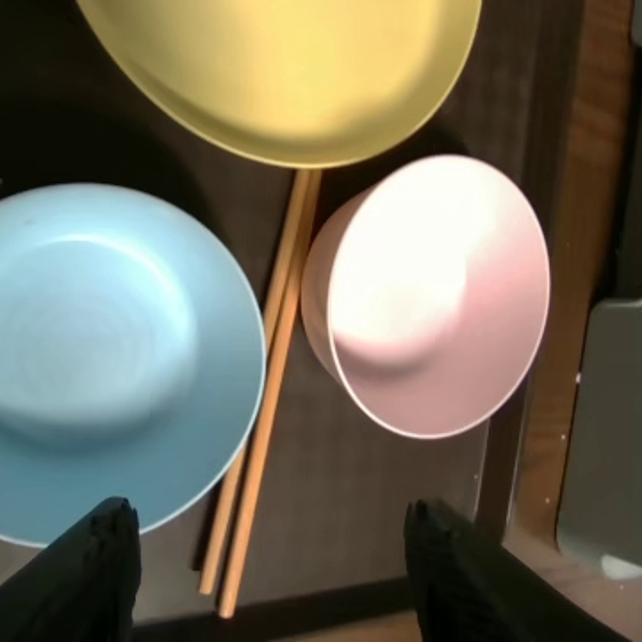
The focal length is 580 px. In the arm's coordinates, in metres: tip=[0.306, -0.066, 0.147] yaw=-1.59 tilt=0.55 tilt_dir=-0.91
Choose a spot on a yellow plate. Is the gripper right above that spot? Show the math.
Yellow plate: pixel (305, 81)
Going straight down, the gripper lands at: (101, 363)
Gap right in the picture ≈ 0.086 m
Gap up in the picture ≈ 0.118 m
Picture right, in the arm's axes = (cos(yaw), sin(yaw)) = (cos(-1.59), sin(-1.59)) = (-0.019, -1.000)
Picture up, in the arm's axes = (-sin(yaw), cos(yaw)) = (1.000, -0.019)
Move = gap right × picture right + gap up × picture up = 0.086 × (-0.019, -1.000) + 0.118 × (1.000, -0.019) = (0.116, -0.088) m
Goal = tip + move = (0.306, -0.066) + (0.116, -0.088) = (0.422, -0.154) m
Length of the move = √(0.116² + (-0.088)²) = 0.146 m
Lined up (within 0.02 m)? 0.146 ≥ 0.02, so no
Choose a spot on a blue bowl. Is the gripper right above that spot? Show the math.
Blue bowl: pixel (72, 371)
Going straight down, the gripper lands at: (101, 363)
Gap right in the picture ≈ -0.011 m
Gap up in the picture ≈ -0.002 m
Picture right, in the arm's axes = (cos(yaw), sin(yaw)) = (cos(-1.59), sin(-1.59)) = (-0.019, -1.000)
Picture up, in the arm's axes = (-sin(yaw), cos(yaw)) = (1.000, -0.019)
Move = gap right × picture right + gap up × picture up = -0.011 × (-0.019, -1.000) + (-0.002) × (1.000, -0.019) = (-0.002, 0.011) m
Goal = tip + move = (0.306, -0.066) + (-0.002, 0.011) = (0.304, -0.055) m
Length of the move = √((-0.002)² + 0.011²) = 0.011 m
Lined up (within 0.02 m)? 0.011 < 0.02, so yes
